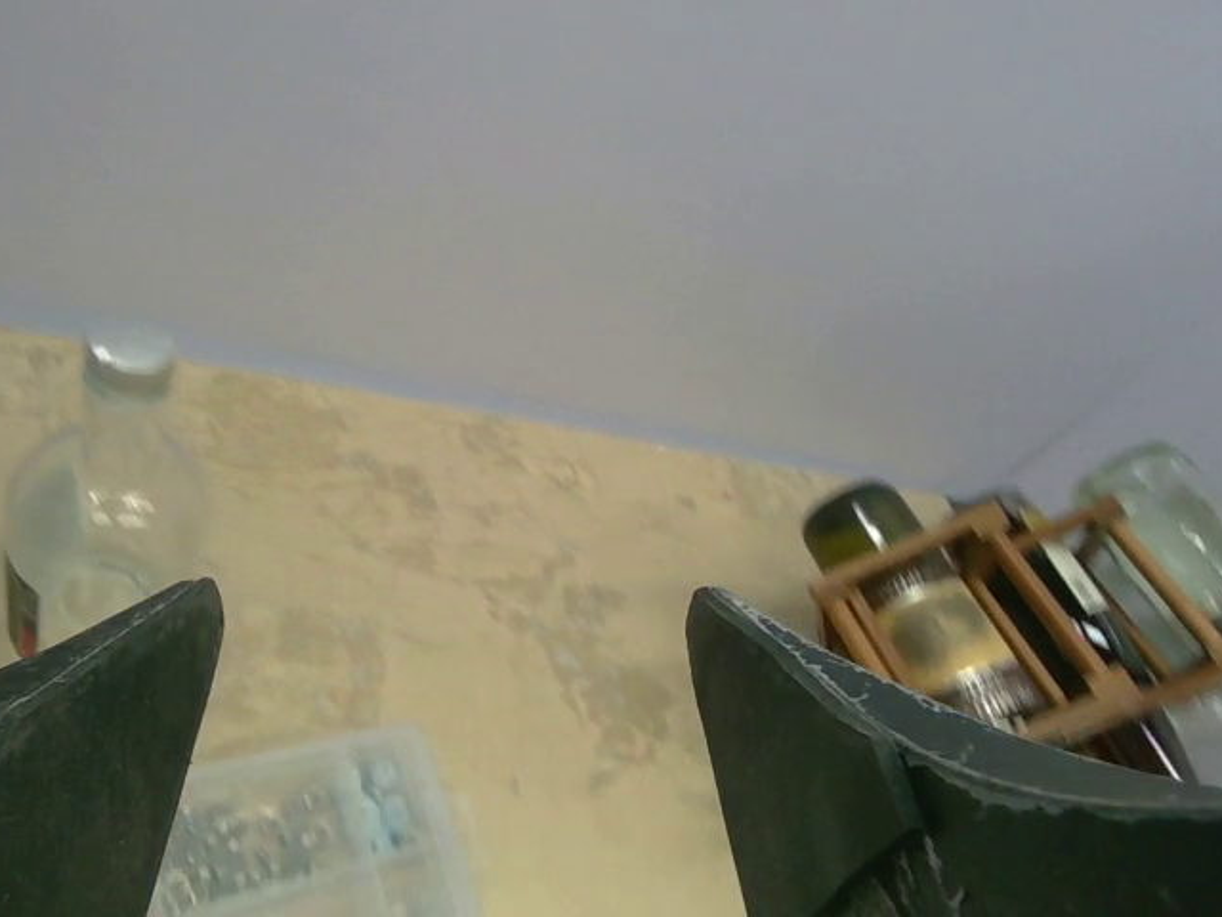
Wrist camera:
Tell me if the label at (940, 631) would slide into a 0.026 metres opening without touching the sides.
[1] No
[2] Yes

1

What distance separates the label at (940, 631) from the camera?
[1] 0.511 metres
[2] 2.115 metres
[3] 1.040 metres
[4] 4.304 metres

1

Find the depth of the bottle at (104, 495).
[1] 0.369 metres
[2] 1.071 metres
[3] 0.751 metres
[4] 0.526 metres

1

